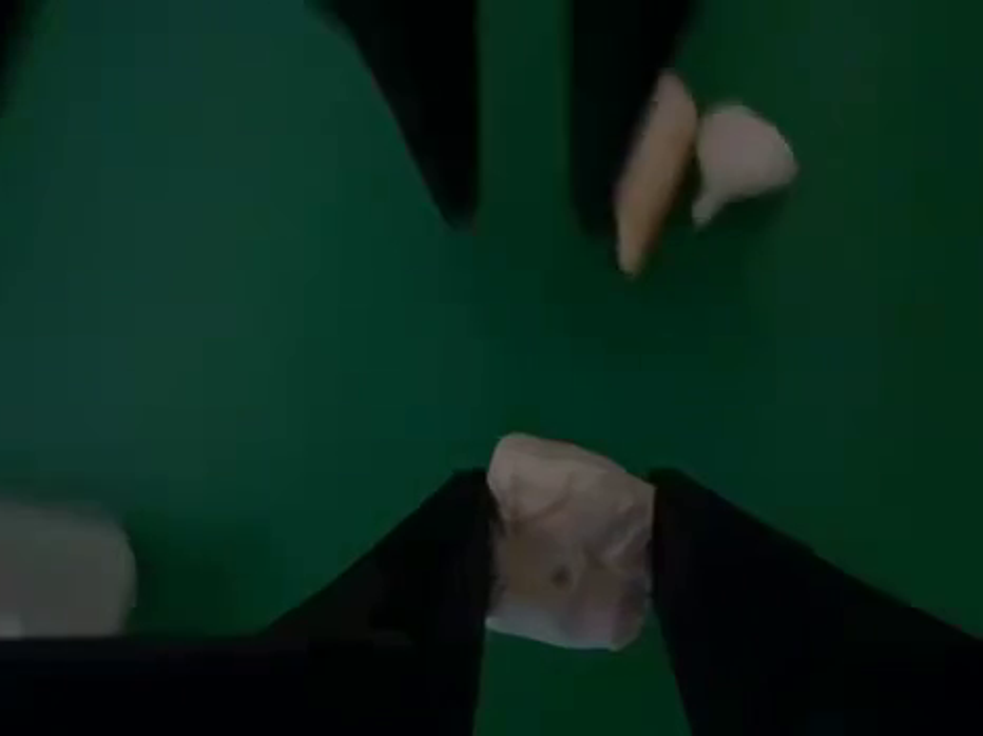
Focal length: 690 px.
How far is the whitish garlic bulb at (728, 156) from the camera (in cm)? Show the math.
Actual size ≈ 3.5 cm
Edge pixels: (709, 114), (748, 197)
Size in pixels = √((748 − 709)² + (197 − 114)²) = 92 px
Depth = focal length × actual size / size in pixels = 690 × 3.5 / 92 = 26.2 cm
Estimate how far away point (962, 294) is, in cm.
24.0
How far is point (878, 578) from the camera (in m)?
0.23
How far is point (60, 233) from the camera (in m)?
0.35
